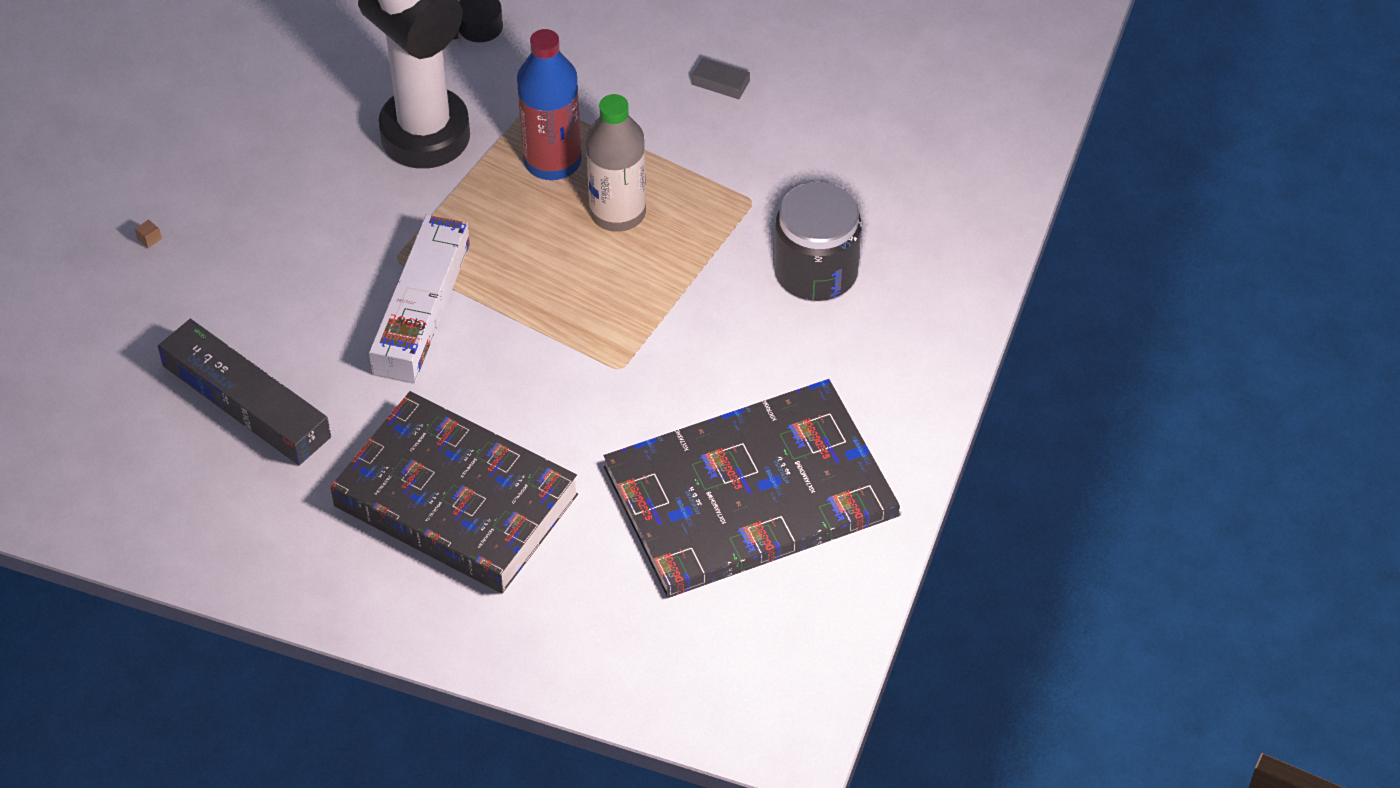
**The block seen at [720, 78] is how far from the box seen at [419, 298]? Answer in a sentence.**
The direct distance between the box seen at [419, 298] and the block seen at [720, 78] works out to 0.45 m.

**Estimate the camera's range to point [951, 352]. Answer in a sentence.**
Point [951, 352] is at a depth of 2.82 m.

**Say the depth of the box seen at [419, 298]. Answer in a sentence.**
As far as I can tell, the box seen at [419, 298] is 2.81 m from the camera.

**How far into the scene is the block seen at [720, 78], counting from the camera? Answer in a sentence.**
The scene depth at the block seen at [720, 78] is 3.03 m.

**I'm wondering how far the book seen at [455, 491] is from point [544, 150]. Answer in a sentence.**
From point [544, 150] to the book seen at [455, 491] it is 0.44 m.

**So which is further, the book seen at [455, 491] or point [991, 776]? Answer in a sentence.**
Depth comparison of the book seen at [455, 491] and point [991, 776]: the farther is point [991, 776].

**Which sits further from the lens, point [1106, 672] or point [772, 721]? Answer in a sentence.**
Between point [772, 721] and point [1106, 672], the object deeper in the scene is point [1106, 672].

